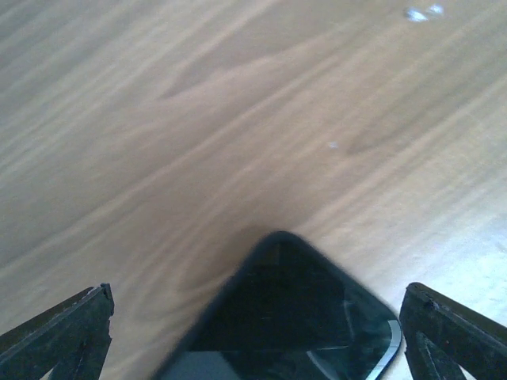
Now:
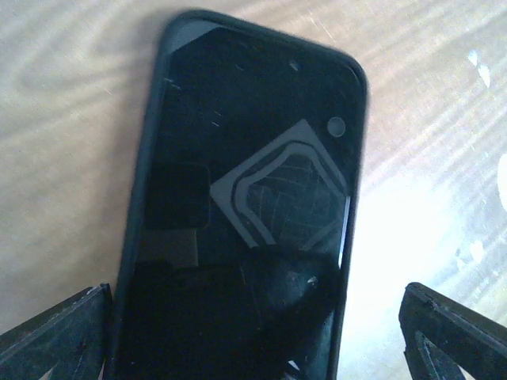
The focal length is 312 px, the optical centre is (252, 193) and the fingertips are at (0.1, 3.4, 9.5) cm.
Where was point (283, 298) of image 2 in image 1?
out of view
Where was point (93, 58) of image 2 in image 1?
[180, 292]
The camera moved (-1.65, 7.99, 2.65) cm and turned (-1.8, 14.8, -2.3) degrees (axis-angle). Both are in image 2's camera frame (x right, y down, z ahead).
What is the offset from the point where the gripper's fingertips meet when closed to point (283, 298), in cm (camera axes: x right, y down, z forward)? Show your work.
Match in image 1: out of view, so can't triangulate
Depth ~ 11.1 cm
Right of the camera = (x - centre x) * depth / focal length = (283 - 252) * 11.1 / 312 = 1.1 cm
Down from the camera = (y - centre y) * depth / focal length = (298 - 193) * 11.1 / 312 = 3.7 cm
From the fingertips = (right, down, depth) - fingertips = (1.1, 3.7, 11.1) - (0.1, 3.4, 9.5) = (1.0, 0.3, 1.6) cm
Between the fingers? maybe
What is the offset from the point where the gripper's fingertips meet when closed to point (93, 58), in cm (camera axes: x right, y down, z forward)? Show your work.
Match in image 1: (180, 292)
Lens distortion: small
Corrected for the turn = (180, 292) rotated by (1.8, -14.8, 2.3) degrees = (84, 286)
Disparity in y = 286 - 58 = 228 px
Pixels from centre = 286 - 193 = 93 px
Depth = (focal length * move down - pixels from centre * move ahead) / disparity = (312 * 7.99 - 93 * 2.65) / 228 = (2492.88 - 246.45) / 228 = 2246.43 / 228 = 9.9 cm
Right of the camera = (x - centre x) * depth / focal length = (93 - 252) * 9.9 / 312 = -5.0 cm
Down from the camera = (y - centre y) * depth / focal length = (58 - 193) * 9.9 / 312 = -4.3 cm
From the fingertips = (right, down, depth) - fingertips = (-5.0, -4.3, 9.9) - (0.1, 3.4, 9.5) = (-5.1, -7.7, 0.4) cm
Between the fingers? no
